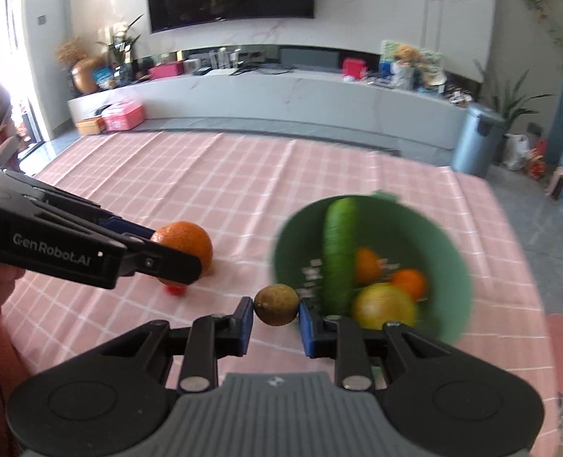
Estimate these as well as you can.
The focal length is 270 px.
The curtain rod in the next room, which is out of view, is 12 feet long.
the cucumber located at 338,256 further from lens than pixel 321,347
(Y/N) Y
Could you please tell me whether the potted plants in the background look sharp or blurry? Slightly blurry
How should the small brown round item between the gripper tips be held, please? Gently, without squeezing too hard
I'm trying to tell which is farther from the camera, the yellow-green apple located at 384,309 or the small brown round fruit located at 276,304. yellow-green apple
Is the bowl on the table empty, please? No, there are several items of produce in the bowl.
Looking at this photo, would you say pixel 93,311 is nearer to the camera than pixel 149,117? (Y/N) Y
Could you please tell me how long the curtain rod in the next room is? The curtain rod in the next room is 12 feet long.
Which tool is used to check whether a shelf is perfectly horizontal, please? A spirit level
